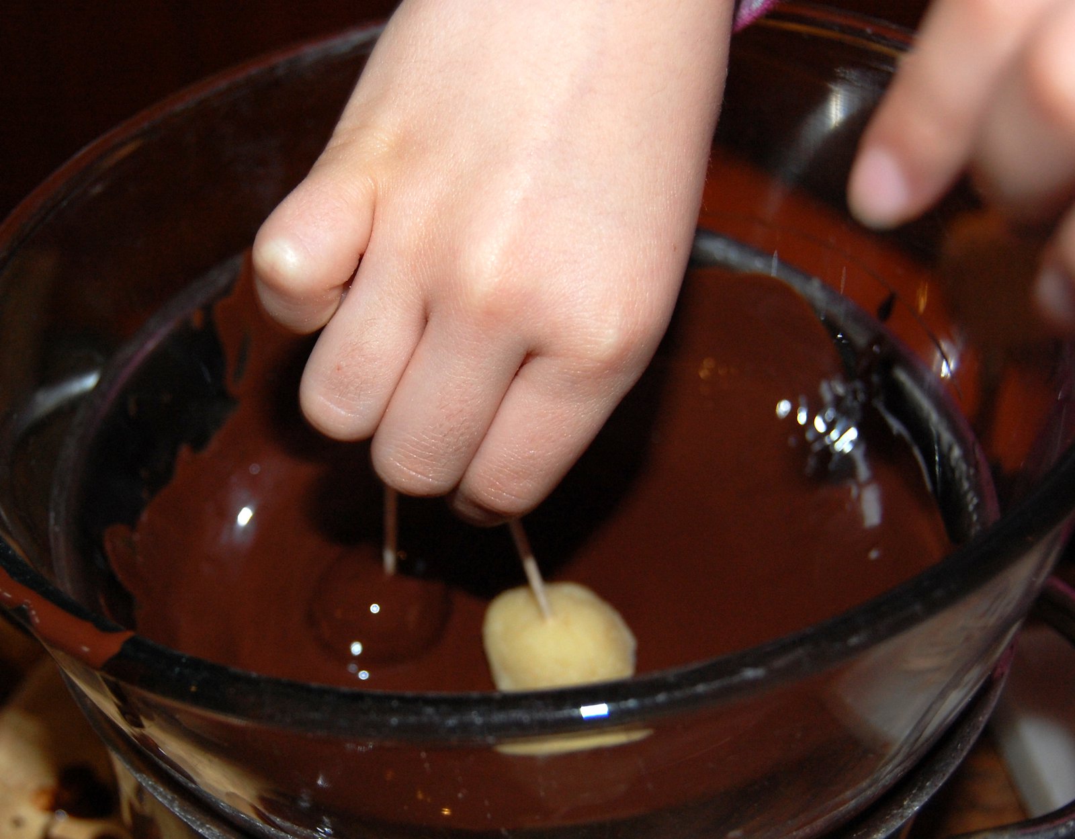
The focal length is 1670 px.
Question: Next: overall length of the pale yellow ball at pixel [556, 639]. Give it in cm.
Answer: 2.7

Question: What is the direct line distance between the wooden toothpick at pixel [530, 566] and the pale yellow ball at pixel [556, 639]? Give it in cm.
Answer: 1.3

